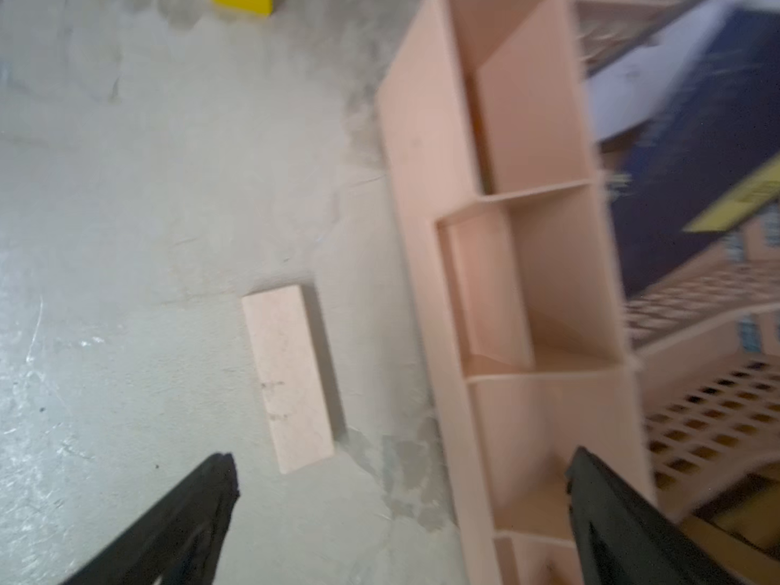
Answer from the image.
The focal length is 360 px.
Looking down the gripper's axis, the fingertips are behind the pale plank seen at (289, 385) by 84 millimeters.
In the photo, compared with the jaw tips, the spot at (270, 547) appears lower.
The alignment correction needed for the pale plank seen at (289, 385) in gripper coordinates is 61 millimeters left and 44 millimeters down.
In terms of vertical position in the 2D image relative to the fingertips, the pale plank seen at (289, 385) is further up.
